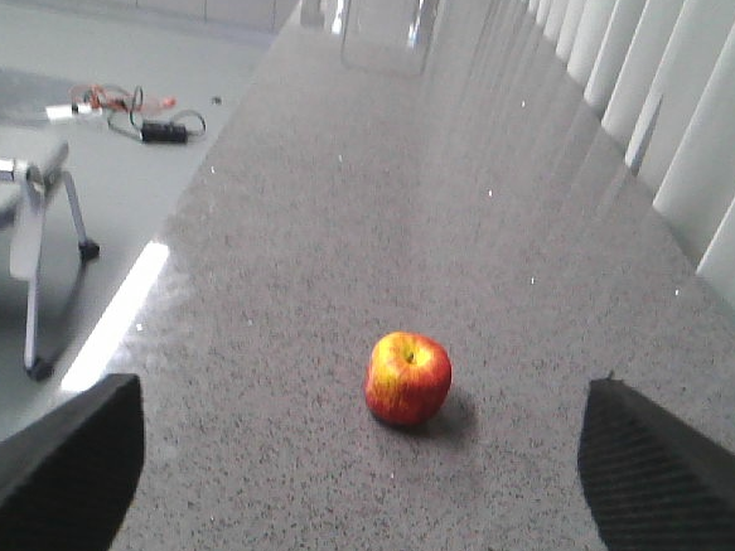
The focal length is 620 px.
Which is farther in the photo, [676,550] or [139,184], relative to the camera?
[139,184]

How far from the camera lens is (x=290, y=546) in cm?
42.9

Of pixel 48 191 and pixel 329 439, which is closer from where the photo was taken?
pixel 329 439

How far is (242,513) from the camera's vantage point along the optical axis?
44.2 centimetres

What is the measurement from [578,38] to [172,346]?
3.981ft

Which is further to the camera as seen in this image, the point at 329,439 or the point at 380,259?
the point at 380,259

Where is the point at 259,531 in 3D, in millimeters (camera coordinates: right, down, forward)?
(-75, 177, 434)

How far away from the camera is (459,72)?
4.320 ft

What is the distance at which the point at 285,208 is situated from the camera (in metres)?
0.777

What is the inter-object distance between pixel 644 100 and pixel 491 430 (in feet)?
2.509

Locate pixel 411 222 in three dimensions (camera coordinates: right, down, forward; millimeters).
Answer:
(56, -68, 796)

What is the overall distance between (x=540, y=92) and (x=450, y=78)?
7.46 inches

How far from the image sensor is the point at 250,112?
3.267ft

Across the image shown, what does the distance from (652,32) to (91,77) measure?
8.885 feet

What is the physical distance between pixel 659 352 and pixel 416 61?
889mm

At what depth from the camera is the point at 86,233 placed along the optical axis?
2008 millimetres

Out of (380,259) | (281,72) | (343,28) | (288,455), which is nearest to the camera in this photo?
(288,455)

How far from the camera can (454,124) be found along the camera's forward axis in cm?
108.3

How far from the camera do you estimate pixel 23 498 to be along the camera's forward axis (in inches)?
3.26

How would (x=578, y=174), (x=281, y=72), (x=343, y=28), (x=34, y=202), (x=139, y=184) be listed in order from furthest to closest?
(x=139, y=184) → (x=343, y=28) → (x=34, y=202) → (x=281, y=72) → (x=578, y=174)

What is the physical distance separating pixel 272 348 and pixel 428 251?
9.99 inches

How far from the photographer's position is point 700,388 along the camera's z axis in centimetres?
63.0

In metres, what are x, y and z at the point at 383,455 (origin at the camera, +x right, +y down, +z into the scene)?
(0.013, 0.144, 0.500)
